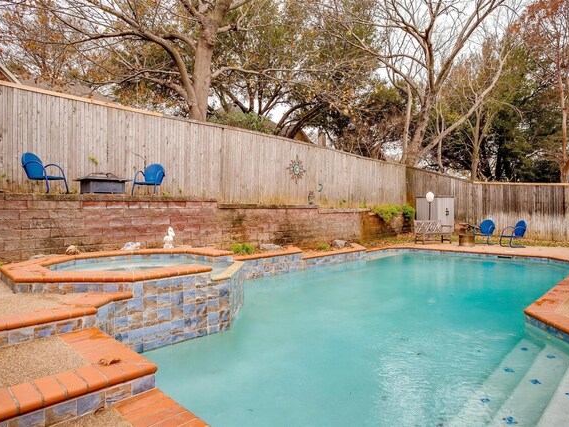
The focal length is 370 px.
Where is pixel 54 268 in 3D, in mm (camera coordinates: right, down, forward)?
(-2611, 624, 4293)

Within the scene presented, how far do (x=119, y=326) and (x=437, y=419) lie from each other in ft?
8.44

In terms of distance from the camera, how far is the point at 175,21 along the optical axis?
35.1 ft

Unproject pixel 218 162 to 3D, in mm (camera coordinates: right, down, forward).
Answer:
(-1270, -984, 7231)

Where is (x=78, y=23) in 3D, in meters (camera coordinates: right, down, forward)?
(-5.05, -4.66, 9.25)

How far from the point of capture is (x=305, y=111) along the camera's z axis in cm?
1725

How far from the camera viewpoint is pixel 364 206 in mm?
10586

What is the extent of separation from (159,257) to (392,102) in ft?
49.6

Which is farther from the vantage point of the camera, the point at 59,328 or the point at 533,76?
the point at 533,76

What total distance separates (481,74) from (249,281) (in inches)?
586

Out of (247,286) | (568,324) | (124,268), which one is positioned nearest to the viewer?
(568,324)

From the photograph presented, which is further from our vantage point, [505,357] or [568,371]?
[505,357]

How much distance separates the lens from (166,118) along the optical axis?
6.55 metres

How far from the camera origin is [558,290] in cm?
471

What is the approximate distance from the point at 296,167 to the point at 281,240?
1.84m

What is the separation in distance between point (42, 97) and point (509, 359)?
21.0 feet

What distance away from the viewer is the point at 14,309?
2738 millimetres

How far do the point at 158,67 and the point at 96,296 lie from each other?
959 cm

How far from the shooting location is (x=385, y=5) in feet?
37.1

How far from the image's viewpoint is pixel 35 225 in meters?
4.83

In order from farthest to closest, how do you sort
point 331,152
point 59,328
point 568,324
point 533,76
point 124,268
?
point 533,76, point 331,152, point 124,268, point 568,324, point 59,328

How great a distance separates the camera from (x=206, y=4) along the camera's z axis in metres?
9.57
